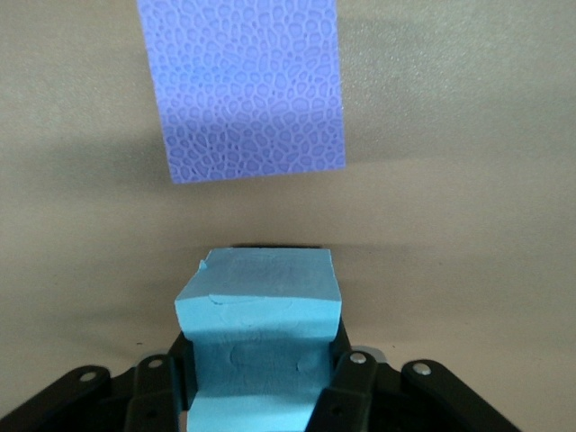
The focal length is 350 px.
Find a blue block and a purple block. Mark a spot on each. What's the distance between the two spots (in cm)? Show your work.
Blue block: pixel (259, 338), depth ~ 12.8 cm
Purple block: pixel (242, 85), depth ~ 10.0 cm
Offset in the image plane ~ 8.2 cm
Depth offset = 12.8 - 10.0 = 2.8 cm
Total distance = sqrt(offset in the image plane**2 + depth offset**2) = sqrt(8.2**2 + 2.8**2) = 8.7 cm
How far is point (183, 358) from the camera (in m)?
0.12
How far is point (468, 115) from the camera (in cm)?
15.5
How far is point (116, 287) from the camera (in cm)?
18.6
